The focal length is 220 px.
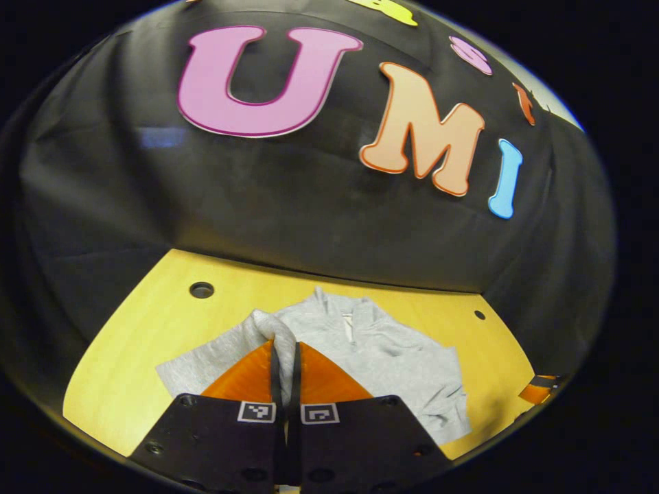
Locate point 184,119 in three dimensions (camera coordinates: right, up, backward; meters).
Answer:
(-0.244, 0.266, -0.265)

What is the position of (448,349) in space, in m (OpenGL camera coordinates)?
(0.278, -0.251, -0.389)

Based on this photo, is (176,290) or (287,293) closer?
(176,290)

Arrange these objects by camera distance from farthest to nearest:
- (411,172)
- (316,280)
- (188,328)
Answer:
(316,280) → (411,172) → (188,328)

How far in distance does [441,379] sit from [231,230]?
0.557 m

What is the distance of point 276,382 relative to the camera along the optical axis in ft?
0.280

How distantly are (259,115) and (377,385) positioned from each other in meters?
0.550

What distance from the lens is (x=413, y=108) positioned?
1.122 feet

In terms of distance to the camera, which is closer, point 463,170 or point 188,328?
point 188,328

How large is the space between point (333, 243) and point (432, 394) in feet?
1.370

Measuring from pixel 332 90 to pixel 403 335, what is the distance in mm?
558

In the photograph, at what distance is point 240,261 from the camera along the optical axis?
0.508 meters

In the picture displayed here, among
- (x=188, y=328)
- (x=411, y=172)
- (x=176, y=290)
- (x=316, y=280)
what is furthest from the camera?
(x=316, y=280)

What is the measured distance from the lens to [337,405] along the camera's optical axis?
66 mm

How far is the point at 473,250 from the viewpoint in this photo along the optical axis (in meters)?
0.602

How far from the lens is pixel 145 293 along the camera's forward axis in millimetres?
313

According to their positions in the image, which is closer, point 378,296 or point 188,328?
point 188,328

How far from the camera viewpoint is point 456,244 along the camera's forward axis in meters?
0.566

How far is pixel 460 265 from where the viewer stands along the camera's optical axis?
2.028 feet

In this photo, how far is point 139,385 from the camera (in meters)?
0.155

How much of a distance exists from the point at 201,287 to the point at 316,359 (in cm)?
38.5

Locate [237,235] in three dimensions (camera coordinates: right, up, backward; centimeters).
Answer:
(-19.9, 2.9, -44.6)

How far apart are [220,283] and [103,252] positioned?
1.074 ft
